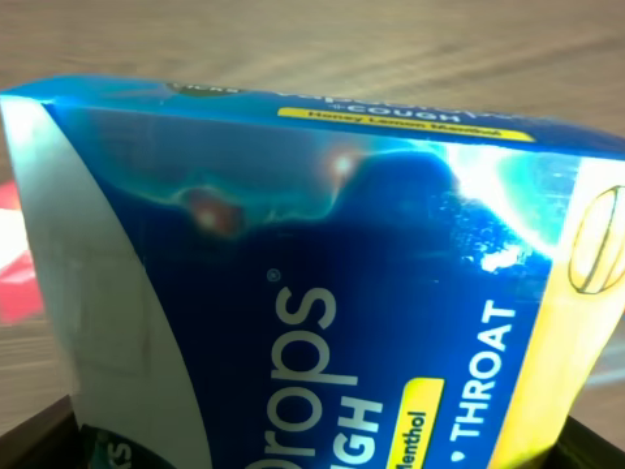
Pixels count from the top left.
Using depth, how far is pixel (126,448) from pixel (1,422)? 32.5 centimetres
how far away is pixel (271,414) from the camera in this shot 6.0 centimetres
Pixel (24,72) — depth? 30.9 centimetres
